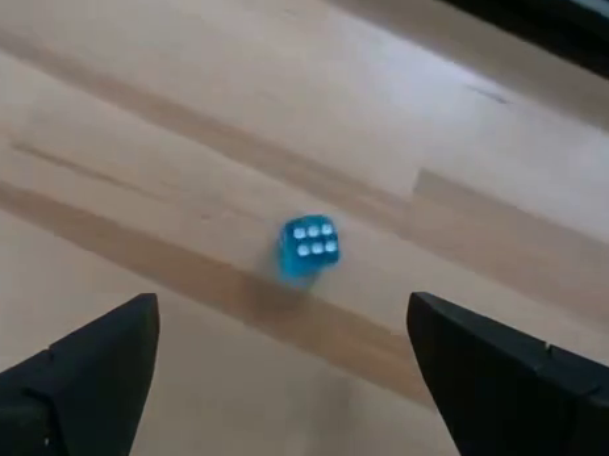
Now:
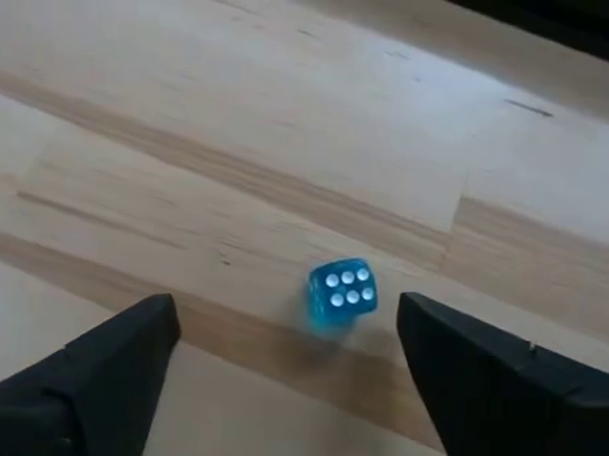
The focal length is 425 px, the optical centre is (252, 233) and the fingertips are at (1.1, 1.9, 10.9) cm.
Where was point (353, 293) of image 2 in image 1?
[317, 246]
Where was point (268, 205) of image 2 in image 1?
[247, 167]
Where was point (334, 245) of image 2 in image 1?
[305, 206]
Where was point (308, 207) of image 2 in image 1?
[284, 173]
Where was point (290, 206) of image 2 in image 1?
[267, 172]
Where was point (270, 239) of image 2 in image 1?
[247, 199]
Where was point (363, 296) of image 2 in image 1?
[327, 248]
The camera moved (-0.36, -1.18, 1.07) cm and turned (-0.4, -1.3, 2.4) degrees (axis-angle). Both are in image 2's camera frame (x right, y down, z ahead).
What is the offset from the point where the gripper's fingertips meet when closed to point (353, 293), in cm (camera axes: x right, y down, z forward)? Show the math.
In image 1: (317, 246)
Lens distortion: small
With the camera's turn undone = (317, 246) rotated by (0.4, 1.3, -2.4) degrees = (327, 240)
Disparity in y = 240 - 293 = -53 px
Pixels from centre = 240 - 233 = 7 px
Depth = (focal length · move down - pixels from centre · move ahead) / disparity = (425 · (-1.18) - 7 · 1.07) / (-53) = (-501.5 - 7.49) / (-53) = -508.99 / (-53) = 9.6 cm
Right of the camera = (x - centre x) · depth / focal length = (353 - 252) · 9.6 / 425 = 2.3 cm
Down from the camera = (y - centre y) · depth / focal length = (293 - 233) · 9.6 / 425 = 1.4 cm
Offset = (right, down, depth) - fingertips = (2.3, 1.4, 9.6) - (1.1, 1.9, 10.9) = (1.2, -0.5, -1.3) cm
Would closing now pinch that exact spot? yes
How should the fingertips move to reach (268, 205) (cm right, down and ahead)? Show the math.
In image 1: (247, 167)
Lens distortion: small
With the camera's turn undone = (247, 167) rotated by (0.4, 1.3, -2.4) degrees = (254, 164)
Disparity in y = 164 - 205 = -41 px
Pixels from centre = 164 - 233 = -69 px
Depth = (focal length · move down - pixels from centre · move ahead) / disparity = (425 · (-1.18) - (-69) · 1.07) / (-41) = (-501.5 - (-73.83)) / (-41) = -427.67 / (-41) = 10.4 cm
Right of the camera = (x - centre x) · depth / focal length = (268 - 252) · 10.4 / 425 = 0.4 cm
Down from the camera = (y - centre y) · depth / focal length = (205 - 233) · 10.4 / 425 = -0.7 cm
Offset = (right, down, depth) - fingertips = (0.4, -0.7, 10.4) - (1.1, 1.9, 10.9) = (-0.7, -2.6, -0.5) cm
Would closing now pinch that exact spot? no
